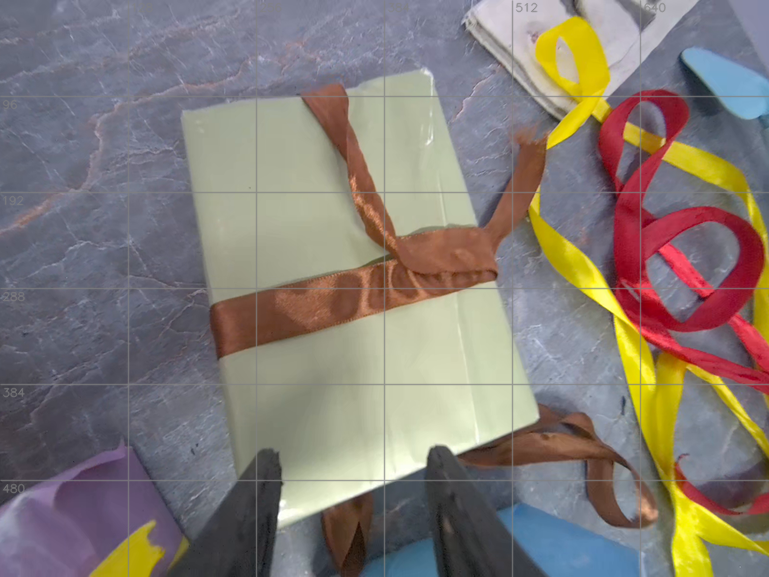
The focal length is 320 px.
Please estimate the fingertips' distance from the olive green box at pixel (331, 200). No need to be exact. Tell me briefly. Roughly 0.10 m.
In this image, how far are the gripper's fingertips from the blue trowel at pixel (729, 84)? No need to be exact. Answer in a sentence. It measures 0.45 m.
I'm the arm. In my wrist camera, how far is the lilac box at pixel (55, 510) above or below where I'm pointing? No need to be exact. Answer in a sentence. Moving 0.02 m down aligns it.
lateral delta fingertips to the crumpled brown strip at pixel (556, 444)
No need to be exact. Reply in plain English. Roughly 0.13 m to the right for the crumpled brown strip at pixel (556, 444).
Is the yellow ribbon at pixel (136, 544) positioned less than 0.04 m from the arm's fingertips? Nope.
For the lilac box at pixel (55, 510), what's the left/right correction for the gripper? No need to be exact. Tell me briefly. Probably 0.09 m to the left.
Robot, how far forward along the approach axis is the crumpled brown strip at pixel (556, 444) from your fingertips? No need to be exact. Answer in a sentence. I'd say 0.08 m.
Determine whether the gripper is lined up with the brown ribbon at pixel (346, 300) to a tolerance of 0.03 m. Yep.
